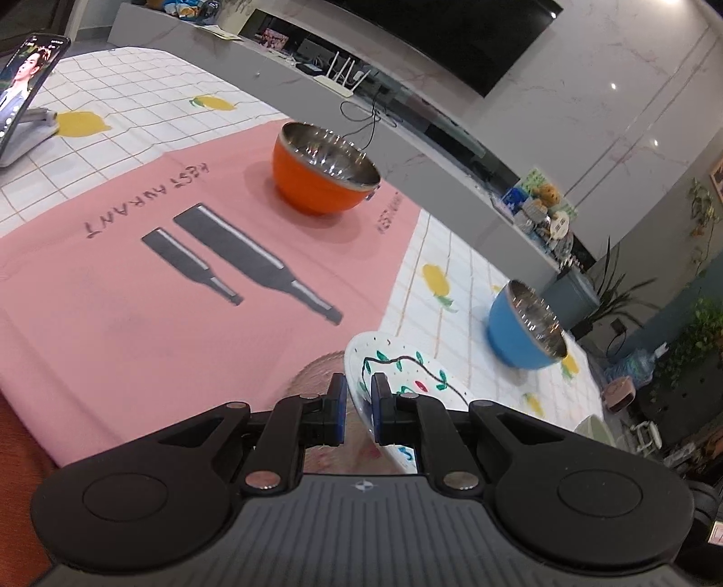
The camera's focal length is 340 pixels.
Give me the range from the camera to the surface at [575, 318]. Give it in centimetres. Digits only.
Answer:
144.1
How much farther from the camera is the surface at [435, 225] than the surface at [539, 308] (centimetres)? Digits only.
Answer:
14.0
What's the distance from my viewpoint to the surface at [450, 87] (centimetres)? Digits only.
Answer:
139.5
